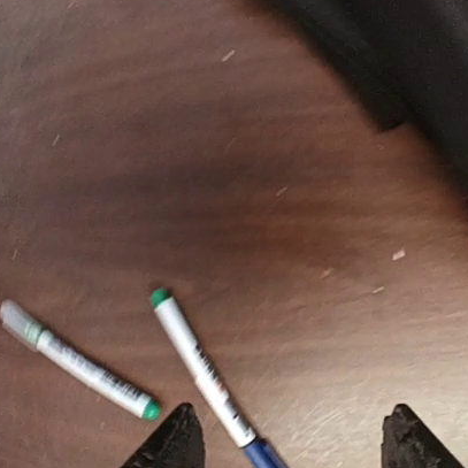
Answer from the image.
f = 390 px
Q: How far sideways must you move the gripper to be aligned with the grey-capped marker near [76, 359] (cm)? If it isn't there, say skip.
A: The off-center distance of the grey-capped marker near [76, 359] from the gripper centerline is 13.5 cm to the left.
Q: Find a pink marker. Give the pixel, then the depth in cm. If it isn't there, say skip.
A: skip
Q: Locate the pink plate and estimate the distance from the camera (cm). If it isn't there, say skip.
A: skip
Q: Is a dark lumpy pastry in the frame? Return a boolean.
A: false
Q: Where in the image can you see the blue-capped marker? If it isn't there, say skip.
A: [212, 380]
